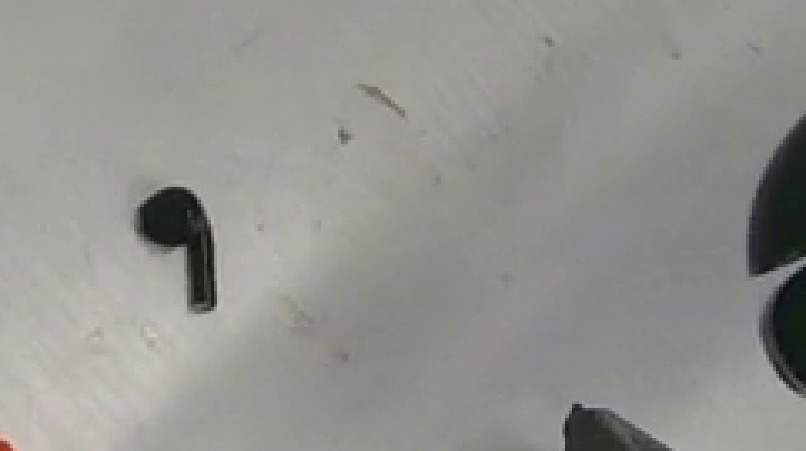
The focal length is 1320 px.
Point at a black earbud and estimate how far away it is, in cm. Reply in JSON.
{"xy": [172, 218], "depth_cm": 33.6}
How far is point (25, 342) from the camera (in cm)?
32.5
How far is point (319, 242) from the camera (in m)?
0.352
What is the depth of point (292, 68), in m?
0.358
